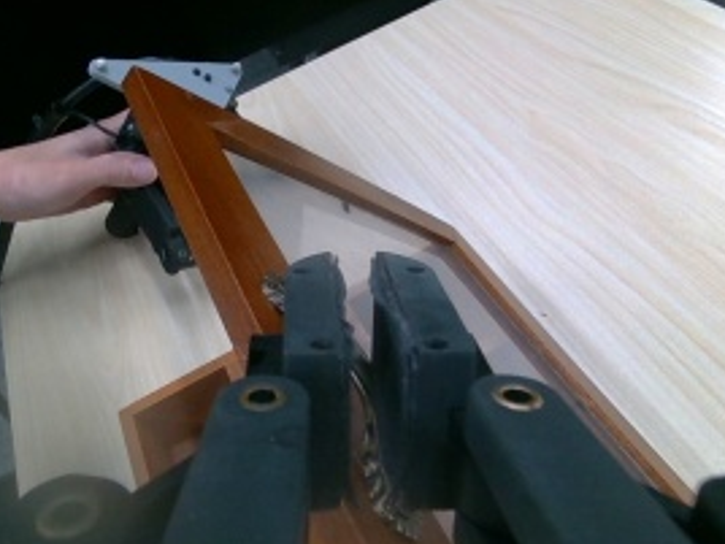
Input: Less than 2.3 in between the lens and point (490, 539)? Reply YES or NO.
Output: NO
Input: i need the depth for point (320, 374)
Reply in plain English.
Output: 3.1 in, roughly.
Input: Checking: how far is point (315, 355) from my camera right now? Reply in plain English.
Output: 3.1 in from the camera.
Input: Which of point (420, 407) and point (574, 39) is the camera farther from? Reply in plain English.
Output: Point (574, 39).
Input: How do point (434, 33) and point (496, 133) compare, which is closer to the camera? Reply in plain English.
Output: Point (496, 133) is nearer.
